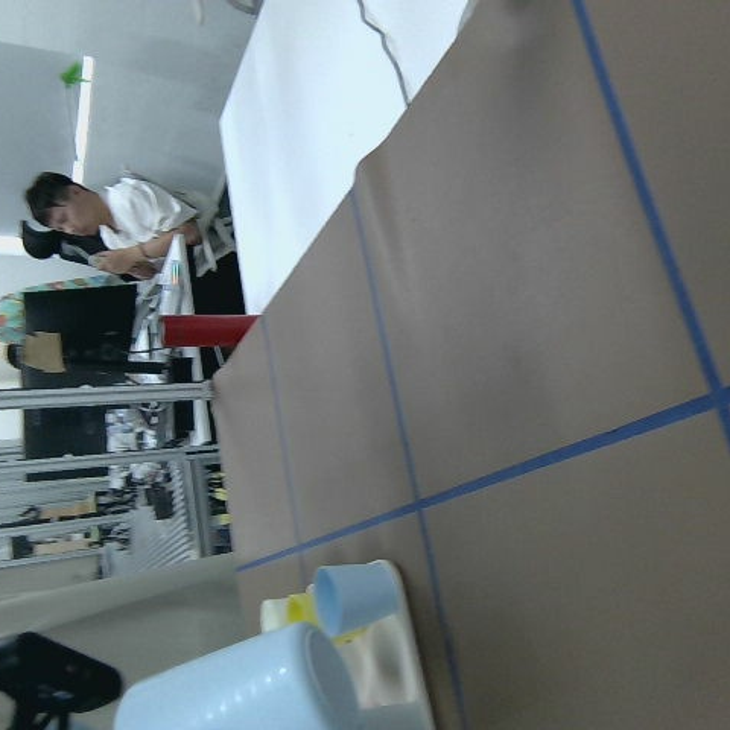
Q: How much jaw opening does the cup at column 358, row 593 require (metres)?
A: 0.065 metres.
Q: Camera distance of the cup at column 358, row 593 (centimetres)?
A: 76.1 centimetres.
